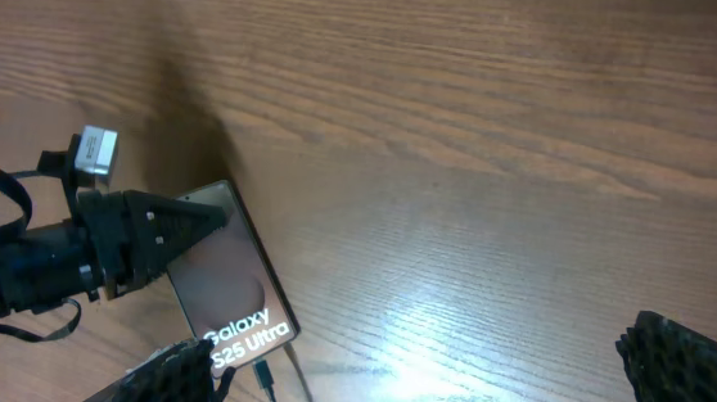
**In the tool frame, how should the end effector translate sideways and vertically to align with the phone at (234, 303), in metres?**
left: 0.157 m and down: 0.166 m

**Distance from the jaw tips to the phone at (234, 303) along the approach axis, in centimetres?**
approximately 23.8 cm

